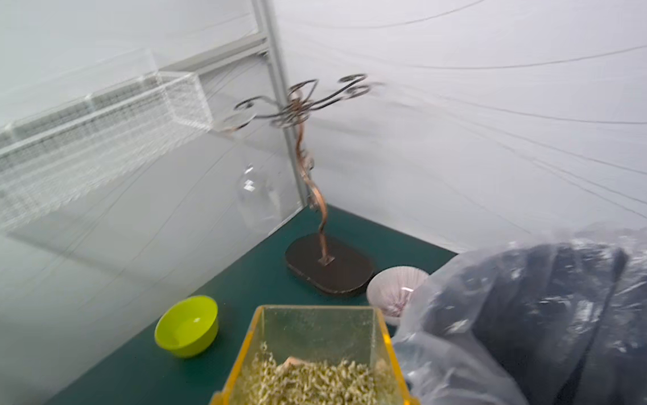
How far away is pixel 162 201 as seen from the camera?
74.1 cm

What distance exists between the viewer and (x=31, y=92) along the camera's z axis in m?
0.57

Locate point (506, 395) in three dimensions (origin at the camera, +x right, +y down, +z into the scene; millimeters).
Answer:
(110, 110, 228)

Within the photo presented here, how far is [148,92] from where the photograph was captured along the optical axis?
657mm

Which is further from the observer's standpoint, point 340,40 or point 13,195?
point 340,40

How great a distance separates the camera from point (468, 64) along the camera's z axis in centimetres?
58.0

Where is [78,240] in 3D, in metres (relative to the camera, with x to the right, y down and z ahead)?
(-0.424, 0.061, 0.645)

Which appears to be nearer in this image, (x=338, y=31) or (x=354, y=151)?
(x=338, y=31)

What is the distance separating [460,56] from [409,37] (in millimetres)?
87

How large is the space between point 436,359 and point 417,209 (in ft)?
1.83

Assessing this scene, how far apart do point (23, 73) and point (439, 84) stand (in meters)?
0.62

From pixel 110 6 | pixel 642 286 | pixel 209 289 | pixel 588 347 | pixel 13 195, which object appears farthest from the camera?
pixel 209 289

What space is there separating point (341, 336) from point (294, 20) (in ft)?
2.42

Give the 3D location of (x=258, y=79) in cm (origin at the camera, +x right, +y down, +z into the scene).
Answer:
(-14.2, -24.5, 84.8)

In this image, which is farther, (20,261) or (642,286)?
(20,261)

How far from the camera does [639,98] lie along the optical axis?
1.525ft

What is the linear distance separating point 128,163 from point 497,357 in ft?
2.02

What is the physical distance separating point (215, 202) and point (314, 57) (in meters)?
0.34

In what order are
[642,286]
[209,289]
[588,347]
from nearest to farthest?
1. [642,286]
2. [588,347]
3. [209,289]

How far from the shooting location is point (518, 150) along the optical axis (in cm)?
58.8

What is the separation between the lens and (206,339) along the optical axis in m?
0.65

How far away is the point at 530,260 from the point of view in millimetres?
301

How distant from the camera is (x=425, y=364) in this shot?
0.774ft
